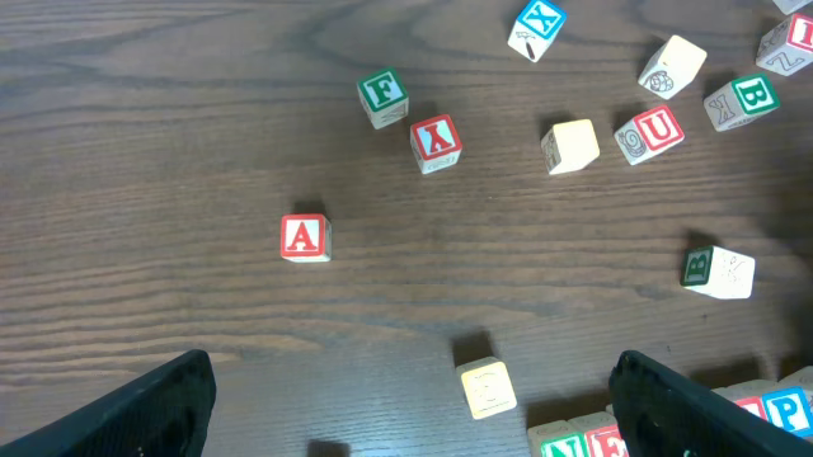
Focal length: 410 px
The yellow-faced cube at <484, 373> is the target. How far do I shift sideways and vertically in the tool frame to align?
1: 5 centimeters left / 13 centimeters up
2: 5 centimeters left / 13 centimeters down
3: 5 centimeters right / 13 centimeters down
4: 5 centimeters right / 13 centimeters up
3
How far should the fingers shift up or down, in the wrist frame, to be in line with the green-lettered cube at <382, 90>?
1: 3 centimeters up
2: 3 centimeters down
1
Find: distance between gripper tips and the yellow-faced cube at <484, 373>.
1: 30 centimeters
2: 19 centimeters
2
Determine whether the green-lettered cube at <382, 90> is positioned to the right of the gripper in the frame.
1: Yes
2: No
2
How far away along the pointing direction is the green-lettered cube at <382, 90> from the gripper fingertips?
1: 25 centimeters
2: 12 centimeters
1
